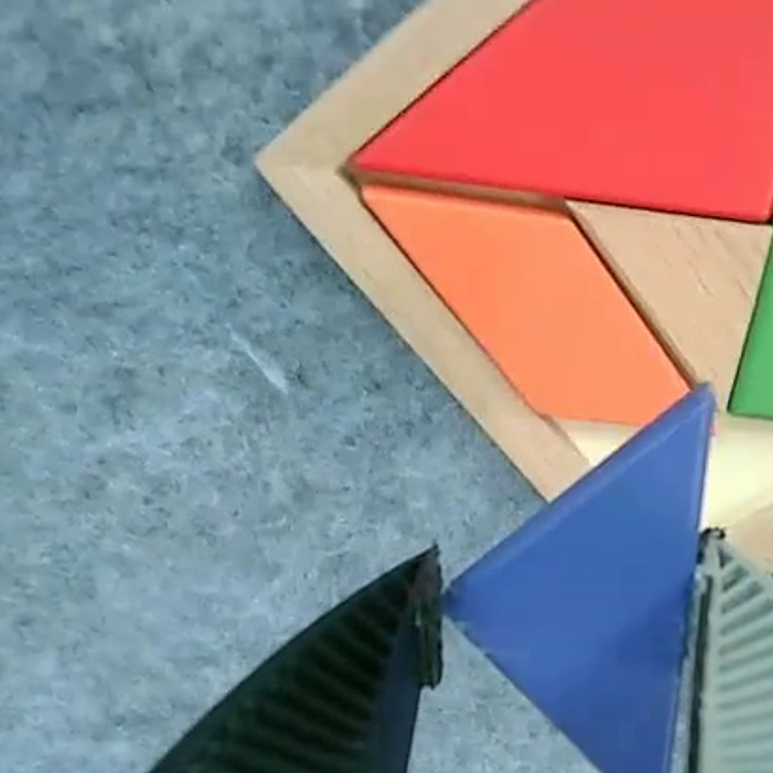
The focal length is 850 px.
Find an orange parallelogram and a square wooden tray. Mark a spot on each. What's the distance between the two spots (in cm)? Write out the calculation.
Orange parallelogram: pixel (527, 303), depth ≈ 14.8 cm
Square wooden tray: pixel (320, 190), depth ≈ 14.1 cm
Difference in the image plane ≈ 3.9 cm
Depth difference = 14.8 - 14.1 = 0.7 cm
Straight-line distance = √(difference in the image plane² + depth difference²) = √(3.9² + 0.7²) = 4.0 cm
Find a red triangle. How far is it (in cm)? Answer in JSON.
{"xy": [612, 94], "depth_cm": 13.2}
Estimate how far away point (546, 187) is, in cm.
13.8
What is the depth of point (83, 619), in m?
0.191
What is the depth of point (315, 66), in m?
0.140
